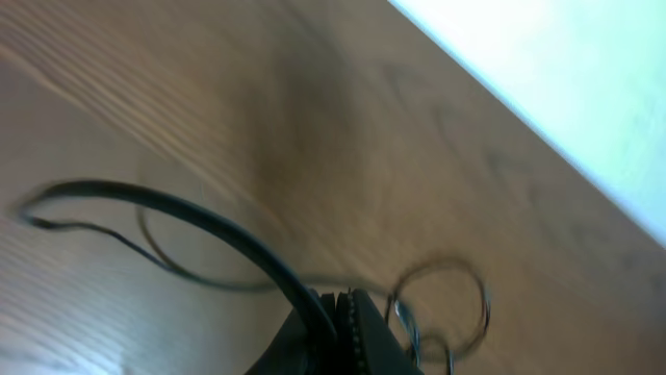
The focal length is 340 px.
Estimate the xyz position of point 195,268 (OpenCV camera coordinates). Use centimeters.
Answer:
(-13.3, 7.6, 31.8)

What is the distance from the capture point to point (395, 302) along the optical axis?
1.289ft

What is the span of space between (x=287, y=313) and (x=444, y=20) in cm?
42.1

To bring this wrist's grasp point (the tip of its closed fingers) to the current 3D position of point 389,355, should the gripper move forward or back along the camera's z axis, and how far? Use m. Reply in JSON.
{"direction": "back", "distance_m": 0.035}

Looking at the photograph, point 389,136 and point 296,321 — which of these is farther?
point 389,136

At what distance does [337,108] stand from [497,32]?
23.7 centimetres

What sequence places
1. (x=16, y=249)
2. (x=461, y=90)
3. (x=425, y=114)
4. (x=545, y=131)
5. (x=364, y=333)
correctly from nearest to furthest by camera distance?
(x=364, y=333) < (x=16, y=249) < (x=425, y=114) < (x=461, y=90) < (x=545, y=131)

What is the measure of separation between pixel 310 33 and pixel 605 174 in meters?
0.526

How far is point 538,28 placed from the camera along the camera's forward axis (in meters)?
0.409

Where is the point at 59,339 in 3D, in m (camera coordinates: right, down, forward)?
(-0.223, 0.122, 0.271)

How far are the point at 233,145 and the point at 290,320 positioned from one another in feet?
0.994

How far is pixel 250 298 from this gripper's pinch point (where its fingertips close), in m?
0.262

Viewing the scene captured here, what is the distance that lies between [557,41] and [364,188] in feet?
0.982

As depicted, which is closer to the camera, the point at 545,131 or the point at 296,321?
the point at 296,321

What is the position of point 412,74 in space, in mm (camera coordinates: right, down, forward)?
(105, -156, 463)

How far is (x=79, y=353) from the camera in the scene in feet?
0.899

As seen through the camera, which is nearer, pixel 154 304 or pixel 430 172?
pixel 154 304

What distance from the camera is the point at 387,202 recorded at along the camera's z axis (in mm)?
411

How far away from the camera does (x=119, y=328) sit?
287 mm

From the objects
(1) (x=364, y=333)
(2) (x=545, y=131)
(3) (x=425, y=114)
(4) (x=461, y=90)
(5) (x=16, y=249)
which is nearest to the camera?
(1) (x=364, y=333)

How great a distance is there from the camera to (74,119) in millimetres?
300

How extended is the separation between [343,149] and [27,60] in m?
0.308

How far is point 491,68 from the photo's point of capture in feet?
1.593

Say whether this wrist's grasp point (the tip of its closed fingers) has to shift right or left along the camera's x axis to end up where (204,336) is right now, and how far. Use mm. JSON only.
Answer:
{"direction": "left", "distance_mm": 121}

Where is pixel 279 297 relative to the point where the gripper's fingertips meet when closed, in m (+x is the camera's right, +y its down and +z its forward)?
(-0.056, 0.077, 0.248)

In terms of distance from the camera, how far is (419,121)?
0.453 metres

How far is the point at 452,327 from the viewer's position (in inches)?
16.43
